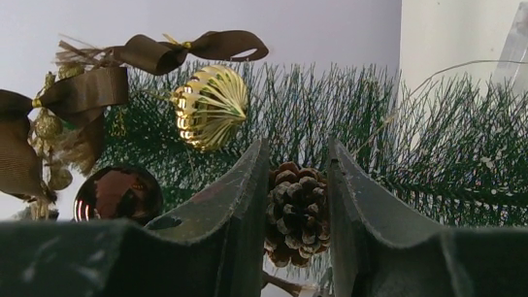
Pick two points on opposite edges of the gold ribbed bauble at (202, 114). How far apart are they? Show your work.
Real size ≈ 4.1 cm
Edges: (180, 134), (242, 80)
Apparent size = √((242 − 180)² + (134 − 80)²) = 82 px
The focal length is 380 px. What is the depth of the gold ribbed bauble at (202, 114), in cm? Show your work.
Distance = focal length × real size ÷ apparent size = 380 × 4.1 ÷ 82 = 19.0 cm
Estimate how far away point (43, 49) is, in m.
0.690
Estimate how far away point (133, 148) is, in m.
0.214
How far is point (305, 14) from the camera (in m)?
0.717
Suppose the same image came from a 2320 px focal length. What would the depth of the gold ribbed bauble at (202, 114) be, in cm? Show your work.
Distance = focal length × real size ÷ apparent size = 2320 × 4.1 ÷ 82 = 116.0 cm
